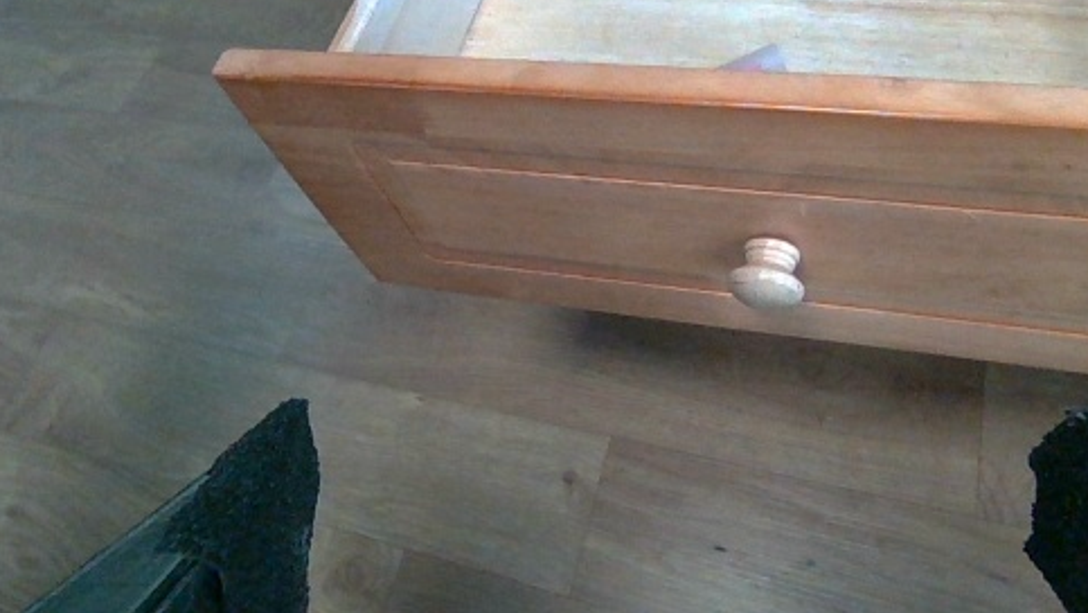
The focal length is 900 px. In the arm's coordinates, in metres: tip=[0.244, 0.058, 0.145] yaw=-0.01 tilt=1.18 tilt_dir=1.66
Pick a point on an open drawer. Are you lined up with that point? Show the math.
Open drawer: at (548, 221)
Spot straight below the gripper: below the picture
Error right in the picture ≈ -0.060 m
Error up in the picture ≈ 0.152 m
Picture right, in the arm's axes = (cos(yaw), sin(yaw)) = (cos(-0.01), sin(-0.01)) = (1.000, -0.010)
Picture up, in the arm's axes = (-sin(yaw), cos(yaw)) = (0.010, 1.000)
Move = error right · picture right + error up · picture up = -0.060 · (1.000, -0.010) + 0.152 · (0.010, 1.000) = (-0.058, 0.153) m
Goal = tip + move = (0.244, 0.058) + (-0.058, 0.153) = (0.186, 0.211) m
Length of the move = √((-0.058)² + 0.153²) = 0.164 m
Lined up (within 0.02 m)? 0.164 ≥ 0.02, so no
